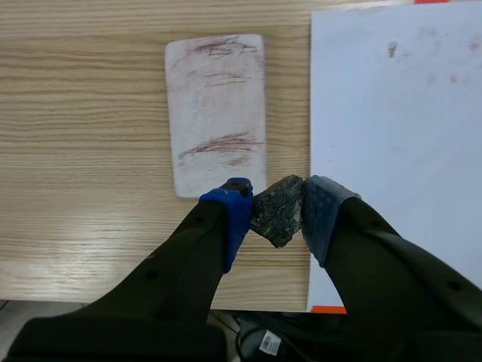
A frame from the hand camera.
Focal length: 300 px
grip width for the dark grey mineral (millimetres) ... 21
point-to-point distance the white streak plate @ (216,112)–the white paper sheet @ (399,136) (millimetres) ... 119
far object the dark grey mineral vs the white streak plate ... white streak plate
